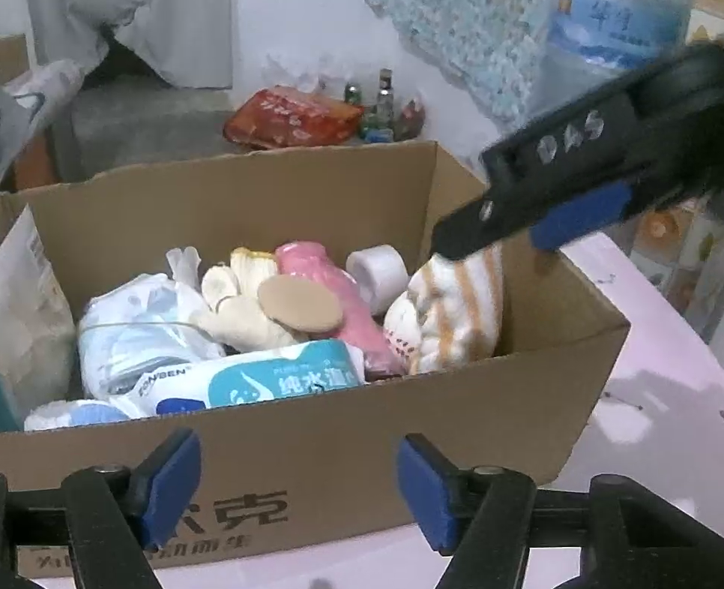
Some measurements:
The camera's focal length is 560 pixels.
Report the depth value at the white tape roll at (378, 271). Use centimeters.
37.5 centimeters
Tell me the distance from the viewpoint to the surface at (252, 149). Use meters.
1.879 meters
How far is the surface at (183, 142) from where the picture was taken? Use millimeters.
1939 millimeters
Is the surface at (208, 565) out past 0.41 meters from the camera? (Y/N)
N
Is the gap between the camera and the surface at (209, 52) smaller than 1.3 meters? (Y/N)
N
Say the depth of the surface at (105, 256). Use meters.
0.342 meters
